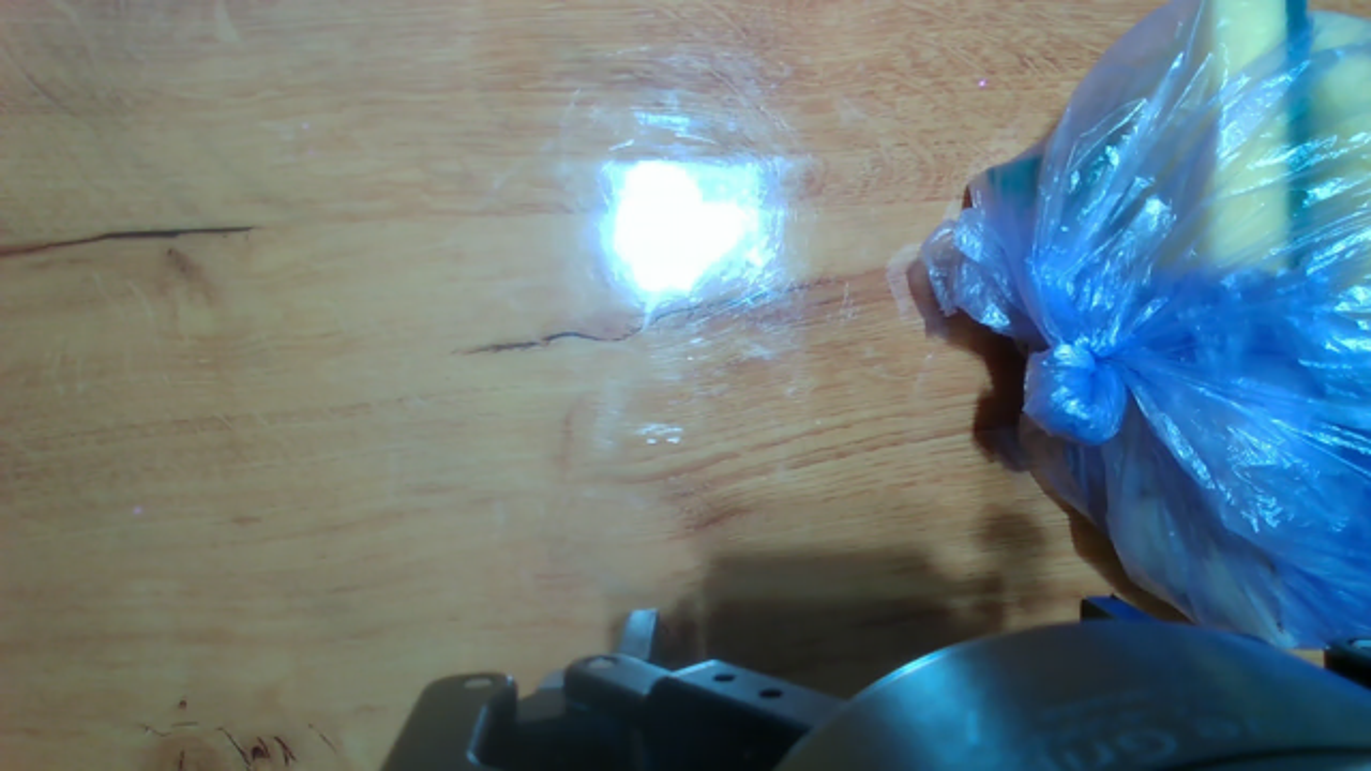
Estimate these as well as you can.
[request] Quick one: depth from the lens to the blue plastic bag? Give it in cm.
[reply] 31.8 cm.
